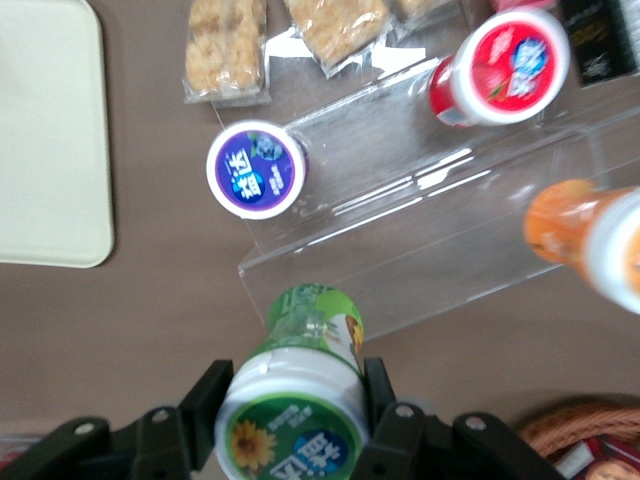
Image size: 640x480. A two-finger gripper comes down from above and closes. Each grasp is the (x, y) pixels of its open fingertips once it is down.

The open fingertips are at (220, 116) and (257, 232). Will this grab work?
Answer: Yes

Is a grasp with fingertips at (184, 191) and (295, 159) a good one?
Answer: No

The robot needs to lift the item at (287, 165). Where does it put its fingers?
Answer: [[252, 107], [277, 227]]

